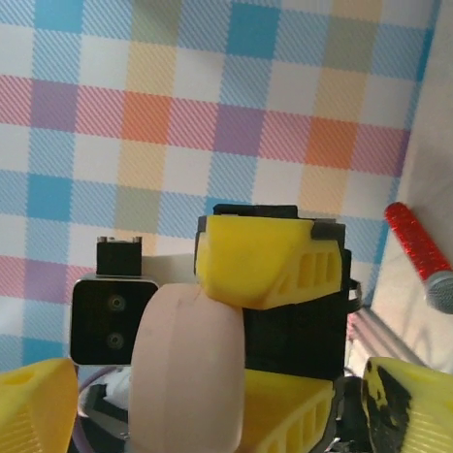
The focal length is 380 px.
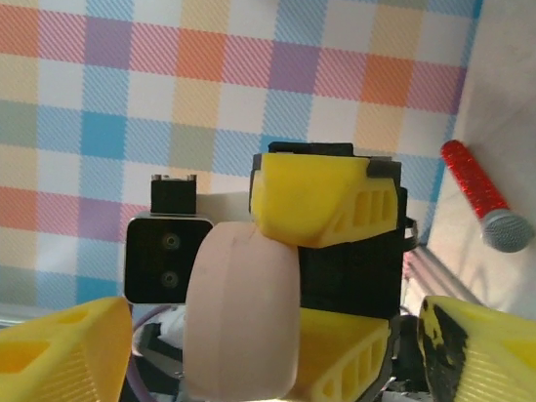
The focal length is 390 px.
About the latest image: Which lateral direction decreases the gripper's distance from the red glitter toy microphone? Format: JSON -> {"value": "right"}
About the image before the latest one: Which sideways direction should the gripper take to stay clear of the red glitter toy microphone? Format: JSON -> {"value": "left"}
